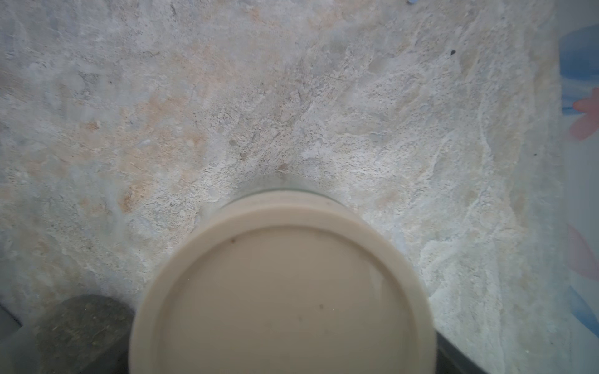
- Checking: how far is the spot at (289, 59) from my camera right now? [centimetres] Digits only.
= 16.9
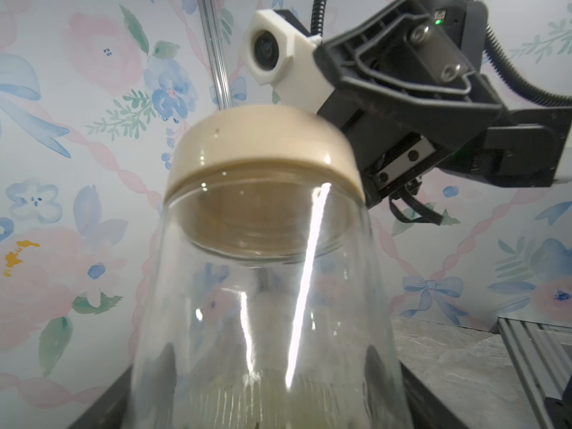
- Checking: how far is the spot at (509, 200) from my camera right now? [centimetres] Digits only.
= 54.7
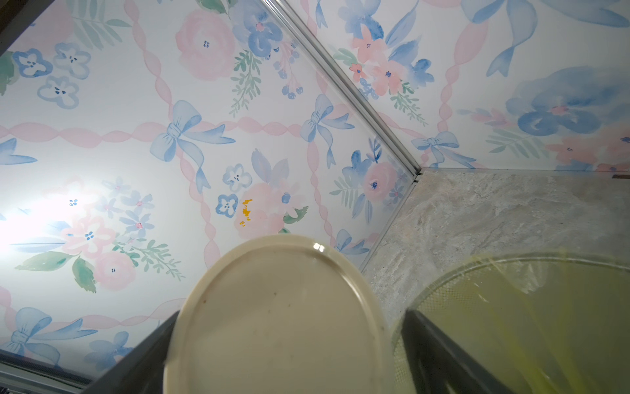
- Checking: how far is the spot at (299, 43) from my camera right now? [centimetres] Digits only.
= 61.4
